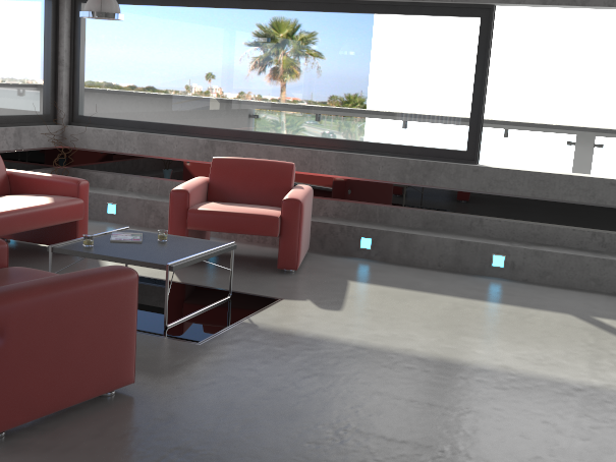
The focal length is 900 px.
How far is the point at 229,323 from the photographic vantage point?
6.18 meters

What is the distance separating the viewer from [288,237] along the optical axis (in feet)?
25.5

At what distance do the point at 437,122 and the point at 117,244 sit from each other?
3817 millimetres

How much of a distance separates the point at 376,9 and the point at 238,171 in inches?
83.6

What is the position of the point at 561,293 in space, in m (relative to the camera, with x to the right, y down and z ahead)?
(2.18, 0.54, 7.87)

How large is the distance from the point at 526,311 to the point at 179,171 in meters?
4.30

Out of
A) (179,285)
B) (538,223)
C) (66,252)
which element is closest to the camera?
(66,252)

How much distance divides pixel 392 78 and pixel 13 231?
4040 millimetres

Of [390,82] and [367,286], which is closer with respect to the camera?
[367,286]

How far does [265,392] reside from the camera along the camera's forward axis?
192 inches

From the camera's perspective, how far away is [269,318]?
6378 millimetres

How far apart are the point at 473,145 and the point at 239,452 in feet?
17.8

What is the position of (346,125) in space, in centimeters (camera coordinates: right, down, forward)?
(39, -107, 927)

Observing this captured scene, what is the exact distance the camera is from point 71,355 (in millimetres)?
4270

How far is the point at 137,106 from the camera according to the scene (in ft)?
33.1

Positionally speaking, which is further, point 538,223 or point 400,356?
point 538,223

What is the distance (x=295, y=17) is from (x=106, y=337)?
18.4 ft

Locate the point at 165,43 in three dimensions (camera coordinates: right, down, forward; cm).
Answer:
(-156, -205, 986)

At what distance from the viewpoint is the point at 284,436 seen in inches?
169

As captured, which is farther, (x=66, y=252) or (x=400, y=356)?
(x=66, y=252)

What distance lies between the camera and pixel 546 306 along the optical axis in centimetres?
734

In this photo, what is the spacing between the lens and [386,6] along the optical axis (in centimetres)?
891

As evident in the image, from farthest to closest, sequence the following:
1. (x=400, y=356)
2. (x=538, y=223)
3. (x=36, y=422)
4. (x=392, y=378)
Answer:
1. (x=538, y=223)
2. (x=400, y=356)
3. (x=392, y=378)
4. (x=36, y=422)
